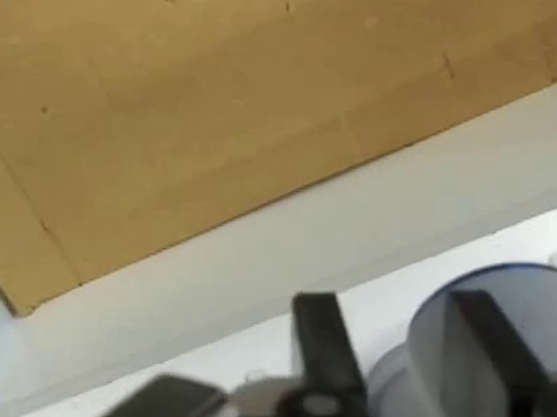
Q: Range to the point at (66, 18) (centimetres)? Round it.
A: About 39 centimetres.
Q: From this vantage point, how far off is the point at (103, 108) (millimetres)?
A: I'd say 408 millimetres.
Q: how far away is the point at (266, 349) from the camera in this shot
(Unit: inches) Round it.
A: About 14 inches.
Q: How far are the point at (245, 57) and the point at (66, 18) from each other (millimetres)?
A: Around 72 millimetres, point to point.
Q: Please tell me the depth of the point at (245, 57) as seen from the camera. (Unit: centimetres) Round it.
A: Somewhere near 41 centimetres.
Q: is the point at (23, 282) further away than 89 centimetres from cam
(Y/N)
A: N.
